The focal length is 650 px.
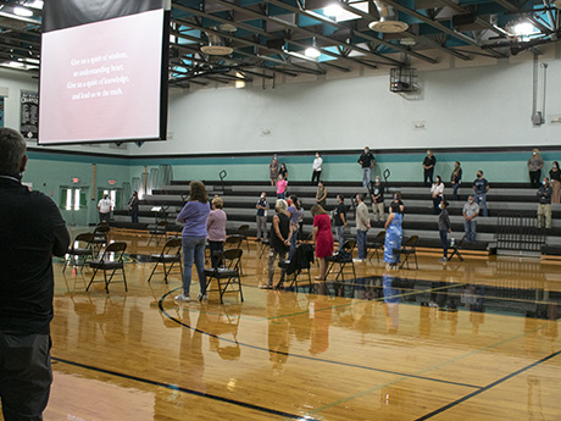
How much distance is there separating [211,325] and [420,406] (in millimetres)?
3498

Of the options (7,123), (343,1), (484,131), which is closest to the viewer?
(343,1)

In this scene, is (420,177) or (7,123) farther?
(7,123)

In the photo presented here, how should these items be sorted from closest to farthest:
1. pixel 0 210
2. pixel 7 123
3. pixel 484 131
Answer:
pixel 0 210
pixel 484 131
pixel 7 123

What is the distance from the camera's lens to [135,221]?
83.8ft

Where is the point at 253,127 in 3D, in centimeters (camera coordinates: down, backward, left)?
(-343, -2702, 111)

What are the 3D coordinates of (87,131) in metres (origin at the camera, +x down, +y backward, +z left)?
(-0.78, -6.56, 1.90)

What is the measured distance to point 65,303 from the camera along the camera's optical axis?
9.04m

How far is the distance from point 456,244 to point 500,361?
1228 cm

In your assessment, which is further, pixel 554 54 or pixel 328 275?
pixel 554 54

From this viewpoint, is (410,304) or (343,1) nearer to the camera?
(410,304)

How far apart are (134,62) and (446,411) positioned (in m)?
4.16

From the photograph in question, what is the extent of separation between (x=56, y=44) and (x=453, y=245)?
42.3 ft

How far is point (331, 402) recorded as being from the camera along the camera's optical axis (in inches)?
185

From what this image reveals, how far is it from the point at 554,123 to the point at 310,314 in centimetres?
1423

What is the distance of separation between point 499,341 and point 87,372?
13.7ft

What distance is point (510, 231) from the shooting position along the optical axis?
18.2 metres

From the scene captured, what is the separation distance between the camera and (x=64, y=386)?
5.05m

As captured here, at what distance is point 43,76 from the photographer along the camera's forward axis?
703 cm

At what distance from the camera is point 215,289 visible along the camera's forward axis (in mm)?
10479

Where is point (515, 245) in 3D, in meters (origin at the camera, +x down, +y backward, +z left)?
(0.99, -17.84, -6.58)

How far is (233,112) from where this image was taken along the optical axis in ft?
90.9

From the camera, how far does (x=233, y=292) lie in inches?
396
